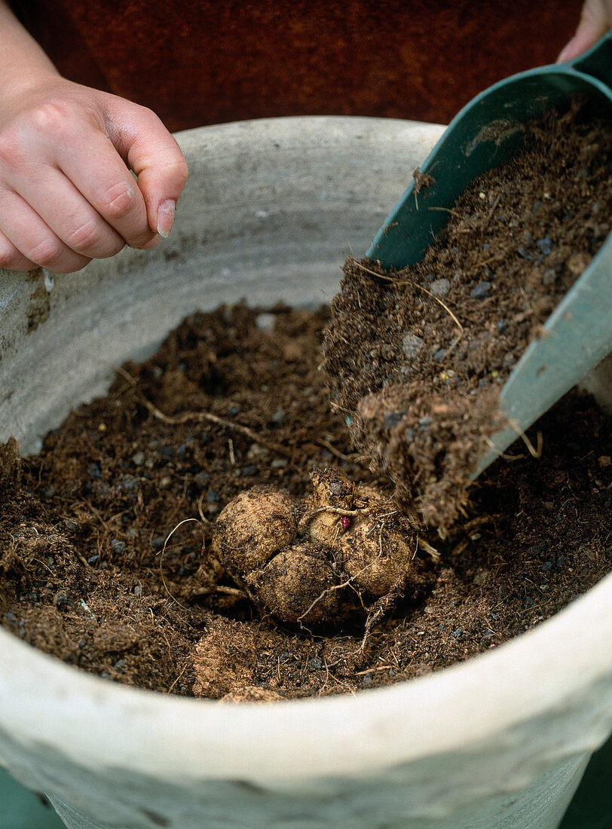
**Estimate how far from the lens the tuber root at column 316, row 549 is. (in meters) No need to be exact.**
Its depth is about 0.46 m.

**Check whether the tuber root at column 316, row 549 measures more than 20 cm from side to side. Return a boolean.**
False

